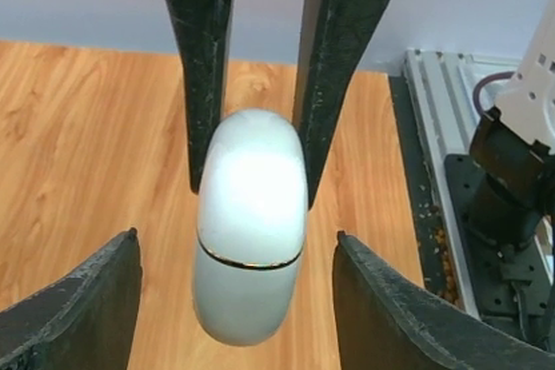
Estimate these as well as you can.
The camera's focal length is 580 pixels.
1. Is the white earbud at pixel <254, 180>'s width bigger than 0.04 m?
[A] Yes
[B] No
[B] No
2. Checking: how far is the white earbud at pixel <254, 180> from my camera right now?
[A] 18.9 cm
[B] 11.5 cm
[B] 11.5 cm
